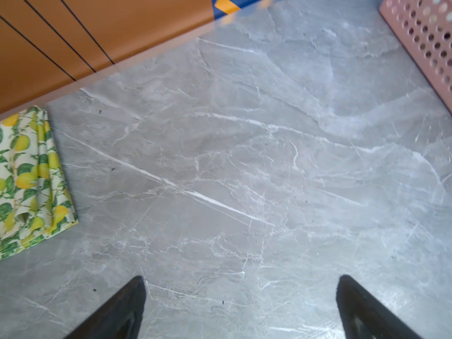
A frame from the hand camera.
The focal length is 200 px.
If the hand sits mid-frame, which side of it, right or left, has more room to spare because of the lemon-print skirt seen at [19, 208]? Right.
Suppose a hand presses on the camera-view right side of the lemon-print skirt and shoves it sideways; will the lemon-print skirt go toward the gripper or away from the gripper? Away from the gripper.
